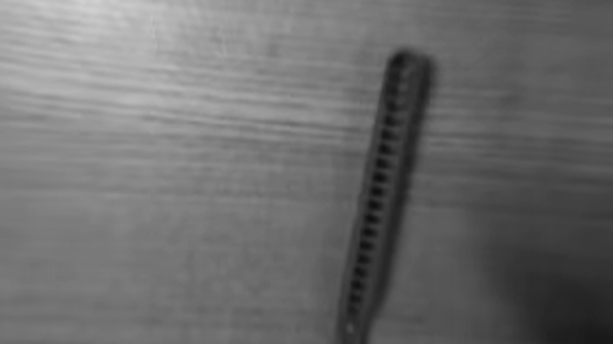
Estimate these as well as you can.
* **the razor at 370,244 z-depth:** 226 mm
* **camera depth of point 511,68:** 211 mm
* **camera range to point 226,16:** 221 mm
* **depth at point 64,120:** 235 mm
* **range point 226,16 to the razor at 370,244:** 83 mm
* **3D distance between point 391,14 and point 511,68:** 40 mm
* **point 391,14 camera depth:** 213 mm
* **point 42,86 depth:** 234 mm
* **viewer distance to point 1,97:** 236 mm
